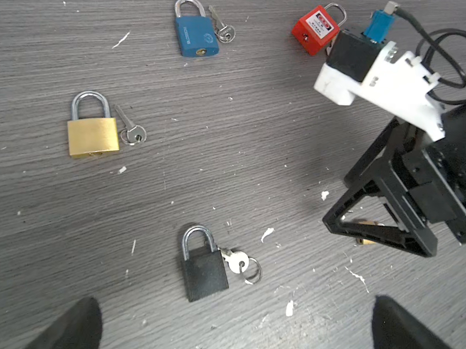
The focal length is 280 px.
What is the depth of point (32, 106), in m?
0.219
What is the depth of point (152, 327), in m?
0.202
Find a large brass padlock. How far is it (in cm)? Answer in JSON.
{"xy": [91, 133], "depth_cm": 21.9}
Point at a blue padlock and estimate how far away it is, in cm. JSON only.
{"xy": [193, 27], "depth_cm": 27.5}
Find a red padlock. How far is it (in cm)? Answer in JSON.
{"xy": [315, 30], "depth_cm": 32.2}
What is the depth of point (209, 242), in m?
0.227
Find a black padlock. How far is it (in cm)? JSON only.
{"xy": [204, 278], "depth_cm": 21.2}
